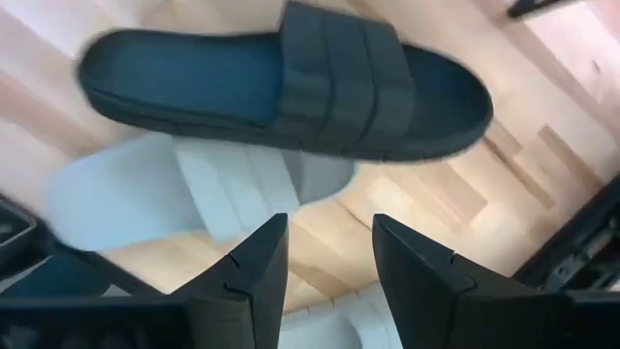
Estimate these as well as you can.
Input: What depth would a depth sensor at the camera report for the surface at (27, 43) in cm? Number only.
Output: 24.5
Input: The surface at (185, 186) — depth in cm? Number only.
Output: 28.3
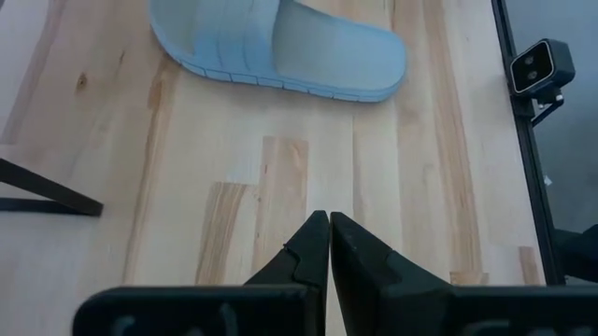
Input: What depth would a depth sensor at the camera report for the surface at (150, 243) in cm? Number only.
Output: 24.4
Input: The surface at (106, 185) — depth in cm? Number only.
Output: 25.3
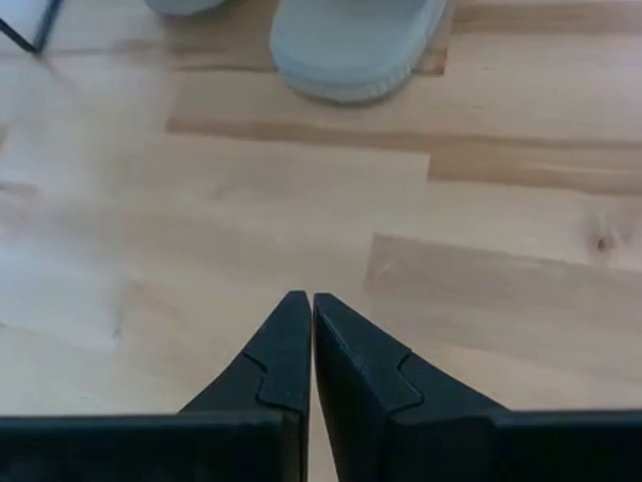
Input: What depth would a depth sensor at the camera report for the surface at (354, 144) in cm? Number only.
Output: 24.4
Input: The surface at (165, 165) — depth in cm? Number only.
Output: 26.8
